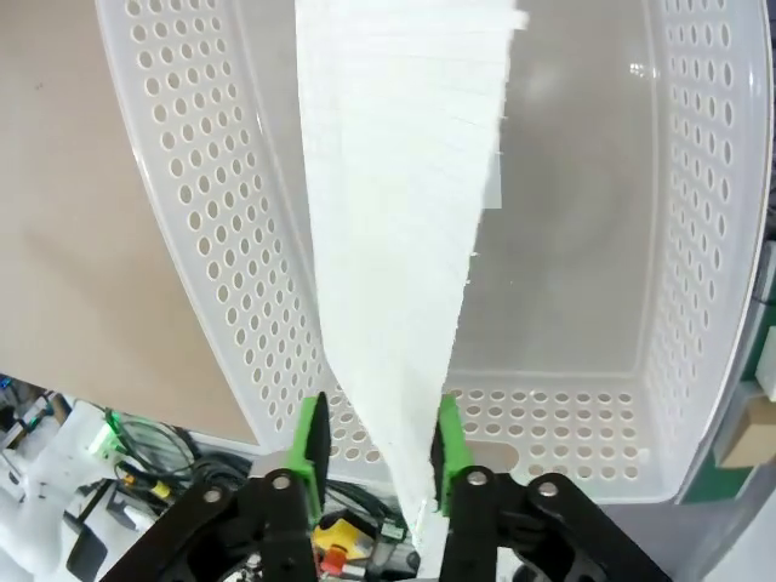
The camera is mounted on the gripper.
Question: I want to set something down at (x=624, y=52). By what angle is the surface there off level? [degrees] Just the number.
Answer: 0

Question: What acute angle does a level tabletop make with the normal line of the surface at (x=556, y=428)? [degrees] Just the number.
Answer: 5

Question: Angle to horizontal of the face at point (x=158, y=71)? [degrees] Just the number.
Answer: 86

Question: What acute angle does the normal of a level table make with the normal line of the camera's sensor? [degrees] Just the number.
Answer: 36

